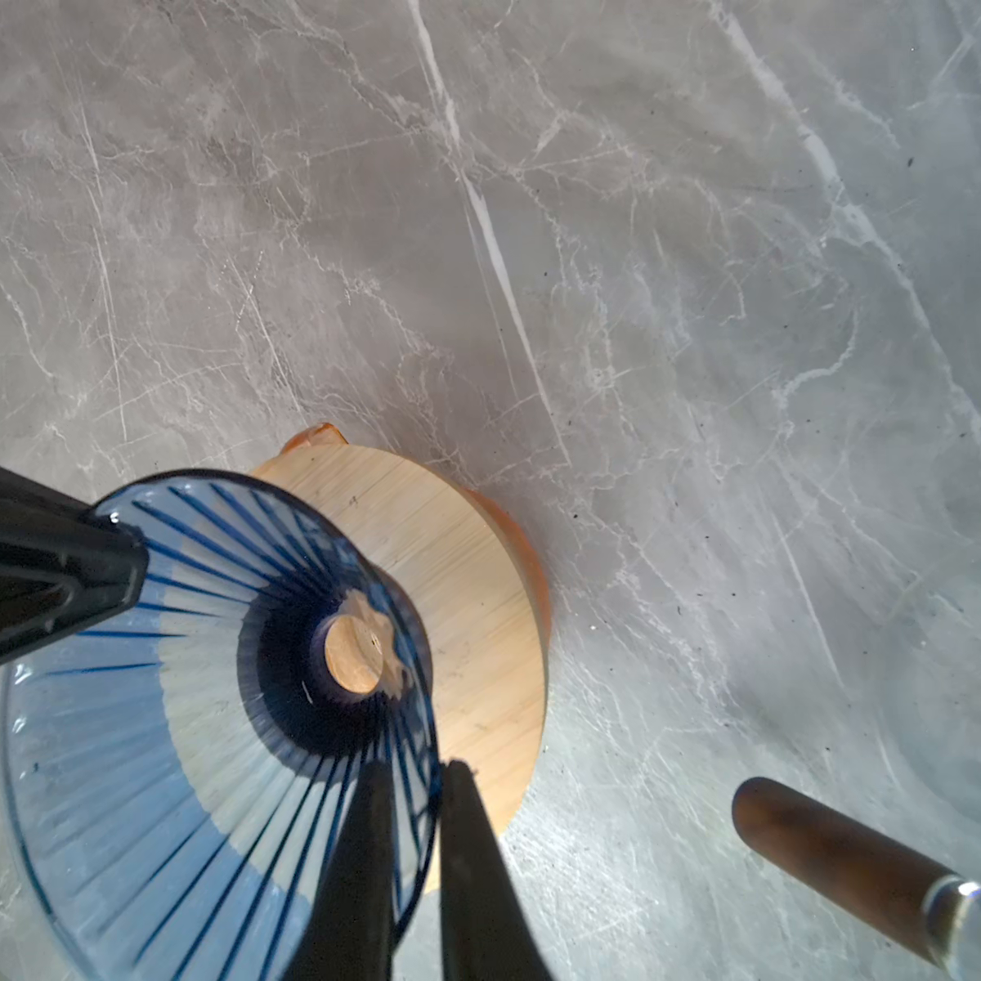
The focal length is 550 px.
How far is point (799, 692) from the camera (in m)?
0.21
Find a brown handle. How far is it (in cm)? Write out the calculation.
Position in the image: (888, 884)
Opposite edges: (826, 897), (867, 827)
Size in the image = sqrt((867 - 826)**2 + (897 - 827)**2) = 81 px
Real size ~ 2.1 cm
Depth = focal length * real size / size in the image = 550 * 2.1 / 81 = 14.3 cm
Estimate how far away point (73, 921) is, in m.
0.11
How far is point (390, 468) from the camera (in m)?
0.15
